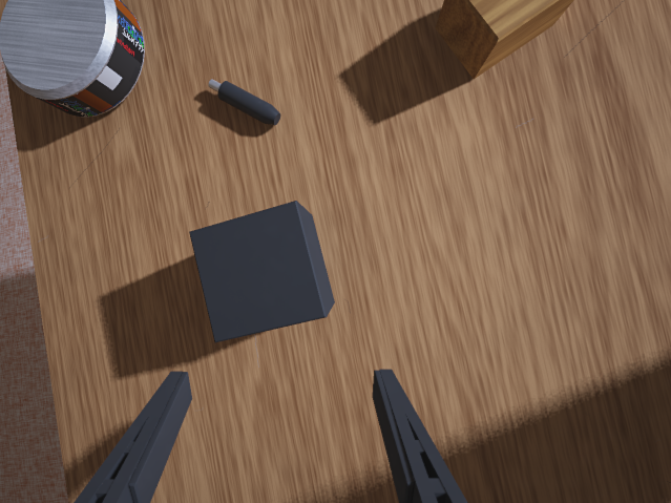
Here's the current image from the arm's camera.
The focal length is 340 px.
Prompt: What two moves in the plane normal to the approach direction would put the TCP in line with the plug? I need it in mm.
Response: 28 to the left, 96 up

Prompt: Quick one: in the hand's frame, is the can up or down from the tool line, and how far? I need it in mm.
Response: 124 up

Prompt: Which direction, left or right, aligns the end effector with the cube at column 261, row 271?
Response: left

